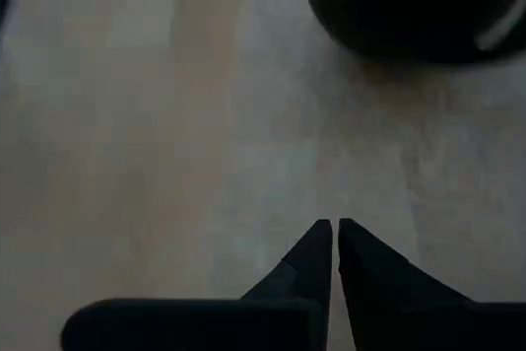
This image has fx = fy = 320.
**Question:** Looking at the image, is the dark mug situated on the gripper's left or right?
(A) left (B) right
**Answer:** (B) right

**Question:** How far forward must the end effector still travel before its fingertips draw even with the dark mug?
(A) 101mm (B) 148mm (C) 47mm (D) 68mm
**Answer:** (C) 47mm

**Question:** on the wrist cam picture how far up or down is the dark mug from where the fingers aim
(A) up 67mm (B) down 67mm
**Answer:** (A) up 67mm

